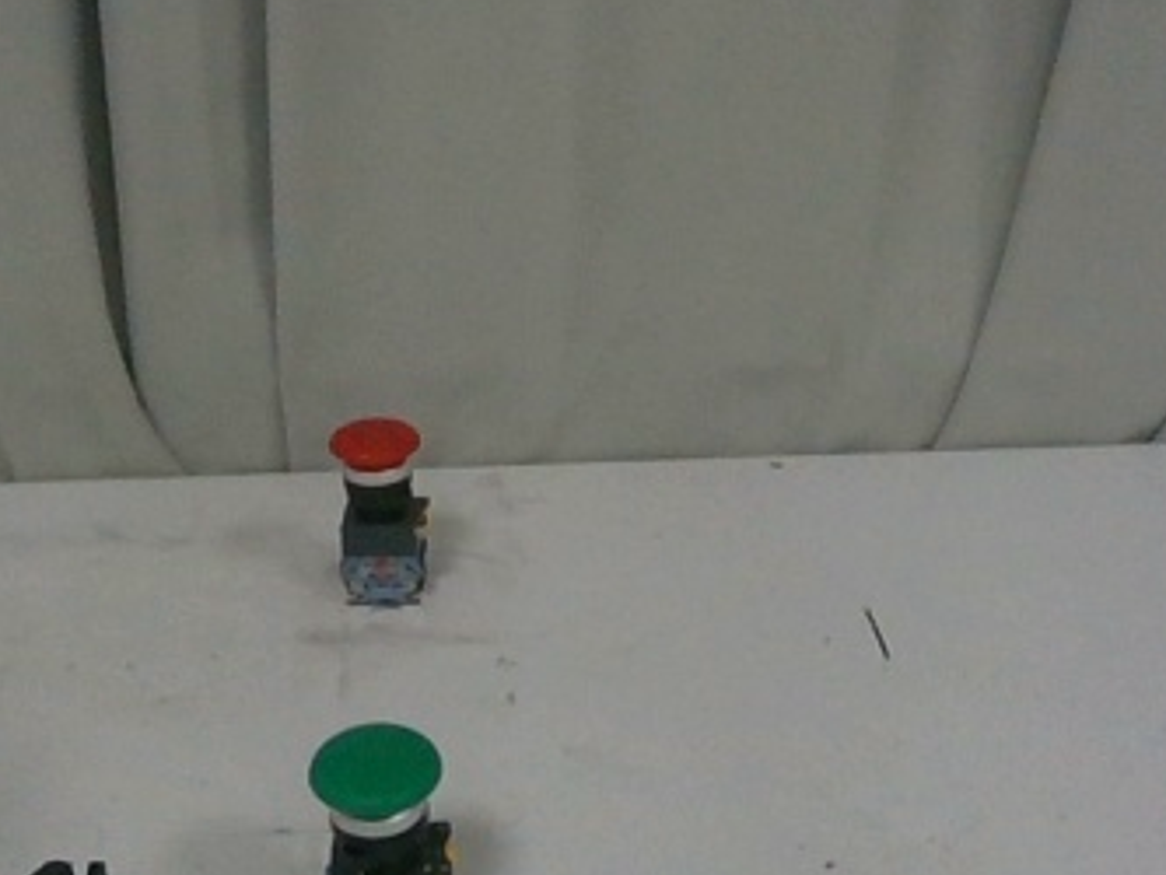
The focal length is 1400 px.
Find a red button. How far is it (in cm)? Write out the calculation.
Location: (376, 442)
Edge pixels: (330, 444), (418, 444)
Apparent size = 418 - 330 = 88 px
Actual size ≈ 3.7 cm
Depth = focal length * actual size / apparent size = 1400 * 3.7 / 88 = 58.9 cm
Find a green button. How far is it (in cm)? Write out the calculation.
Location: (376, 768)
Edge pixels: (315, 796), (431, 746)
Apparent size = sqrt((431 - 315)^2 + (796 - 746)^2) = 126 px
Actual size ≈ 3.7 cm
Depth = focal length * actual size / apparent size = 1400 * 3.7 / 126 = 41.1 cm
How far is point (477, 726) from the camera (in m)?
0.540
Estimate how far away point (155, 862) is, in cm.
47.9
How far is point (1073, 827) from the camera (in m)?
0.483
